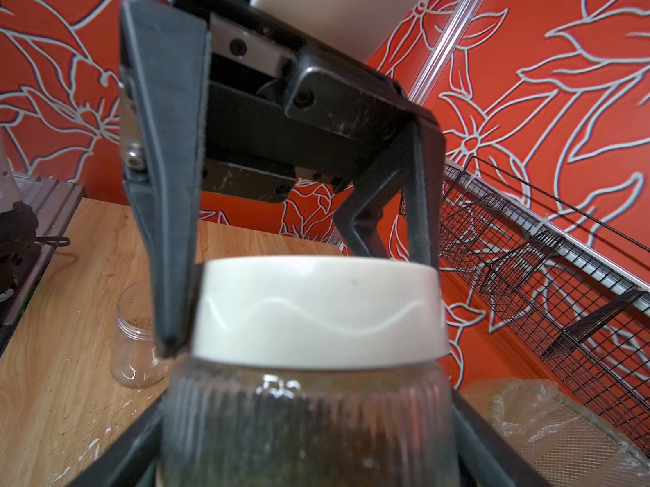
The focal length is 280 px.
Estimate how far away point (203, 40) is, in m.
0.082
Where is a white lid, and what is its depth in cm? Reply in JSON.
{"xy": [285, 312], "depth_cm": 6.1}
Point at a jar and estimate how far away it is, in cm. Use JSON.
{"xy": [307, 395], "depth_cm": 5.6}
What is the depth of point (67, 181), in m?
0.624
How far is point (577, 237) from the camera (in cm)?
45.5
